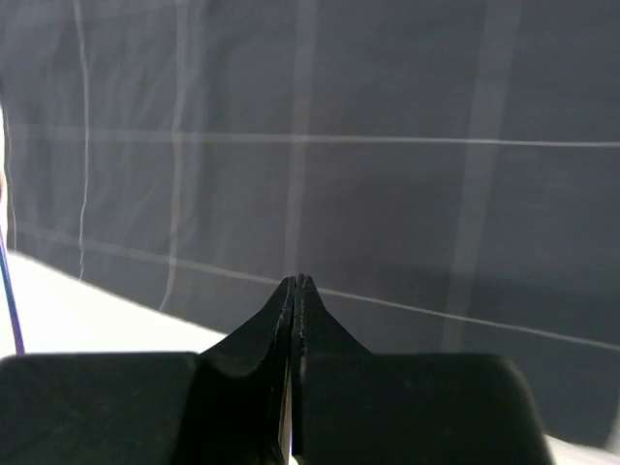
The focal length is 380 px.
[INFO] the point at (294, 221) depth from viewpoint: 9.0 in.
[INFO] farthest of the point at (463, 338) and the point at (43, 294): The point at (43, 294).
[INFO] the point at (448, 87) z-depth: 7.1 in.
[INFO] depth to the point at (272, 39): 8.5 in.
[INFO] the point at (463, 338)–the point at (19, 32) distance: 15.7 in.
